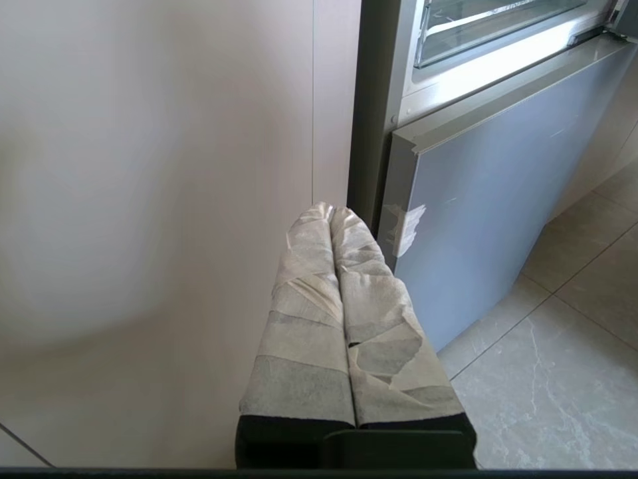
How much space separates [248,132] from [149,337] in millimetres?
303

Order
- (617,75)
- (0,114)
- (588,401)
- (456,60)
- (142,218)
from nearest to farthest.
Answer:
(0,114), (142,218), (456,60), (617,75), (588,401)

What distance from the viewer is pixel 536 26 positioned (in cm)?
73.9

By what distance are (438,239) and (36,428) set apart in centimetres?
65.3

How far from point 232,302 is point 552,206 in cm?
86.1

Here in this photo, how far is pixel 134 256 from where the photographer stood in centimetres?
47.4

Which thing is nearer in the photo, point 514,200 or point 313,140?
point 313,140

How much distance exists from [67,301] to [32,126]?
199 mm

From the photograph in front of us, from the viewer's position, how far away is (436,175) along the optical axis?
62.9 cm

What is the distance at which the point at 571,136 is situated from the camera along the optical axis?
89.5cm

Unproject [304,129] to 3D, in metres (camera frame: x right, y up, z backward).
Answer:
(-0.020, 0.132, -0.529)

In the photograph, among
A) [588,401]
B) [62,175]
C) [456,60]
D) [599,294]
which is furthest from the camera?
[599,294]

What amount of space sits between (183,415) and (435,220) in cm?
53.5

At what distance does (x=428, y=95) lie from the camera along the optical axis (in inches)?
24.64

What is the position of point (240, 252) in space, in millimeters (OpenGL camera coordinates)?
(-108, -17, -586)

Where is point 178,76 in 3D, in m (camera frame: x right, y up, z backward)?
(-0.127, 0.147, -0.388)

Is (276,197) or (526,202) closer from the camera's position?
(276,197)

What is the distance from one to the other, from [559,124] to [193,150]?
0.681 metres

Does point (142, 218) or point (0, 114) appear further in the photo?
point (142, 218)

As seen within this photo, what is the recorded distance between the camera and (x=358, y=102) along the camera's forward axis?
0.593 m

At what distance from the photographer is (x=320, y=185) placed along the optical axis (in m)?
0.613

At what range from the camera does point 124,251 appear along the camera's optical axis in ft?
1.512

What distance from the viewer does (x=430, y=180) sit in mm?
625
